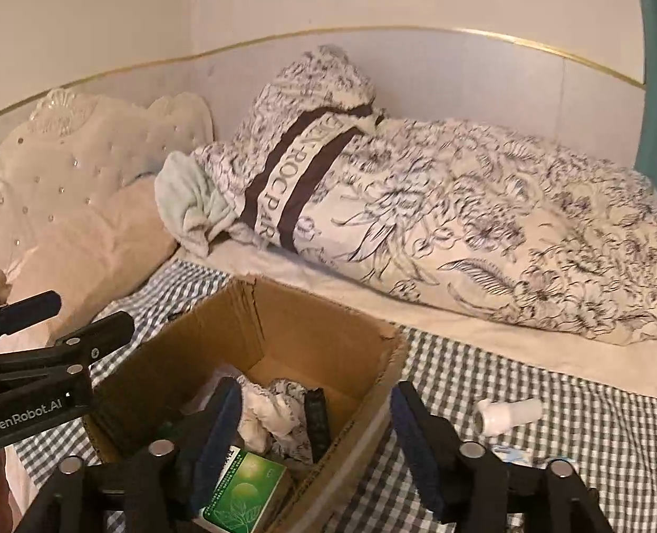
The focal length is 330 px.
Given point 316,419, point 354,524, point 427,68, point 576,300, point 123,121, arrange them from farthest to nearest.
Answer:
point 123,121 > point 427,68 > point 576,300 > point 316,419 > point 354,524

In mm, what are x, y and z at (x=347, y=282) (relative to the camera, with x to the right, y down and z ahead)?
(38, 31, 635)

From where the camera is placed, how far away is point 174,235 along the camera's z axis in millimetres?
729

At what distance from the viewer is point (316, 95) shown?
2.476 feet

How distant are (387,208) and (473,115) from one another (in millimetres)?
765

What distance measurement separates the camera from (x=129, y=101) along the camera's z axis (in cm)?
119.9

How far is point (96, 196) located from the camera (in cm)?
109.4

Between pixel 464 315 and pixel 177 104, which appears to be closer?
pixel 464 315

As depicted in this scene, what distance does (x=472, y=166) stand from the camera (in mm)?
590

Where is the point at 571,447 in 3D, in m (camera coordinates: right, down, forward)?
(0.334, 0.230, 0.294)

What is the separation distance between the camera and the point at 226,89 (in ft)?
4.752

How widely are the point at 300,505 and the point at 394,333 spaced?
181mm

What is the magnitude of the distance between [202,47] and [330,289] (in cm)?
160.0

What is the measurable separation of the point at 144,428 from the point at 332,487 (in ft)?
0.767

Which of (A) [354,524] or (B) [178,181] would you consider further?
(B) [178,181]

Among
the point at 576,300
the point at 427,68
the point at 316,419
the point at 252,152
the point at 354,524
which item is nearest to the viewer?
the point at 354,524

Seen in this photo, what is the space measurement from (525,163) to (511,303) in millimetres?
350

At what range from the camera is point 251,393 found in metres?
0.297

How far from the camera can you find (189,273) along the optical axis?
0.664 metres

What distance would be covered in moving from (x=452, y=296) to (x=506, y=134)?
1.466 feet

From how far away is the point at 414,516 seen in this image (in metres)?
0.263

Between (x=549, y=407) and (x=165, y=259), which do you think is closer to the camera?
(x=549, y=407)

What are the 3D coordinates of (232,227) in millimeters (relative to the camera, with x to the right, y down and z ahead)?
(-224, -96, 744)
